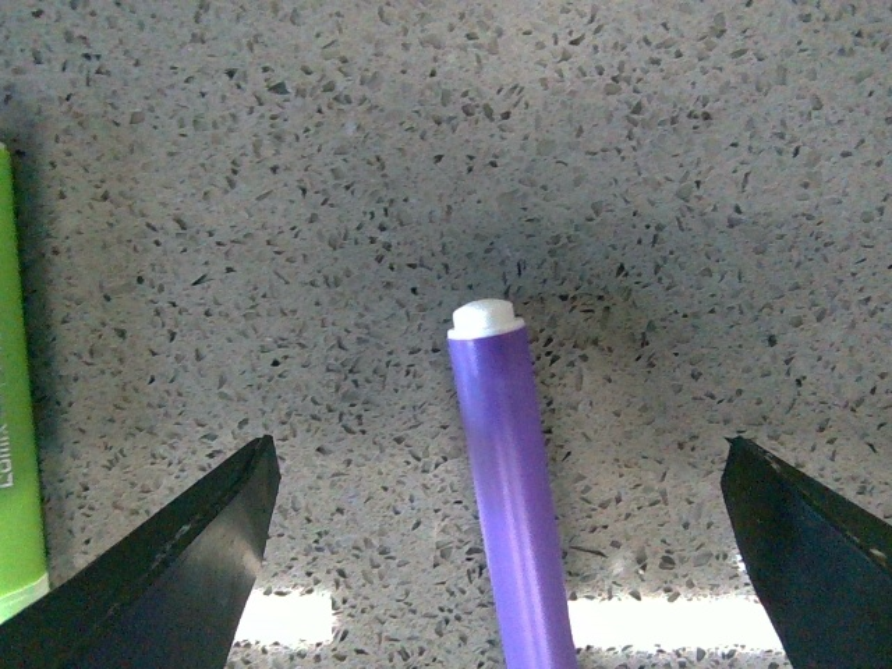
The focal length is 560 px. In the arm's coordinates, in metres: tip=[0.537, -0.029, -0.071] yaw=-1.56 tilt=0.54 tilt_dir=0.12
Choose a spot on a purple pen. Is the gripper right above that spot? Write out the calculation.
Purple pen: pixel (488, 337)
Where the gripper would land: (493, 453)
Offset right in the picture ≈ -0.002 m
Offset up in the picture ≈ 0.022 m
Picture right, in the arm's axes = (cos(yaw), sin(yaw)) = (cos(-1.56), sin(-1.56)) = (0.011, -1.000)
Picture up, in the arm's axes = (-sin(yaw), cos(yaw)) = (1.000, 0.011)
Move = offset right · picture right + offset up · picture up = -0.002 · (0.011, -1.000) + 0.022 · (1.000, 0.011) = (0.022, 0.002) m
Goal = tip + move = (0.537, -0.029) + (0.022, 0.002) = (0.559, -0.027) m
Length of the move = √(0.022² + 0.002²) = 0.022 m
Lined up (within 0.02 m)? 0.022 ≥ 0.02, so no
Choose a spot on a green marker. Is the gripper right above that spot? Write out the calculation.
Green marker: pixel (22, 551)
Where the gripper would land: (493, 453)
Offset right in the picture ≈ -0.100 m
Offset up in the picture ≈ -0.026 m
Picture right, in the arm's axes = (cos(yaw), sin(yaw)) = (cos(-1.56), sin(-1.56)) = (0.011, -1.000)
Picture up, in the arm's axes = (-sin(yaw), cos(yaw)) = (1.000, 0.011)
Move = offset right · picture right + offset up · picture up = -0.100 · (0.011, -1.000) + (-0.026) · (1.000, 0.011) = (-0.027, 0.100) m
Goal = tip + move = (0.537, -0.029) + (-0.027, 0.100) = (0.510, 0.071) m
Length of the move = √((-0.027)² + 0.100²) = 0.104 m
Lined up (within 0.02 m)? 0.104 ≥ 0.02, so no
